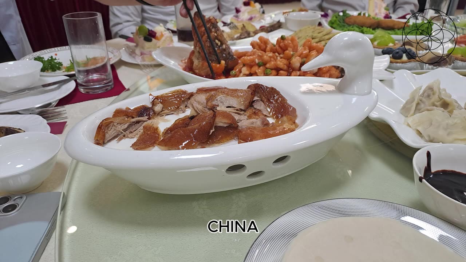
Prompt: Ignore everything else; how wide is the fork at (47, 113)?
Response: 2.1 cm

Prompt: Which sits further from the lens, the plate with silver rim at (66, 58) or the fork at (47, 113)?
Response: the plate with silver rim

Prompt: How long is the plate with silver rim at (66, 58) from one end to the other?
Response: 19.6 cm

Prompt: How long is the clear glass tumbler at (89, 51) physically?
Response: 13.8 cm

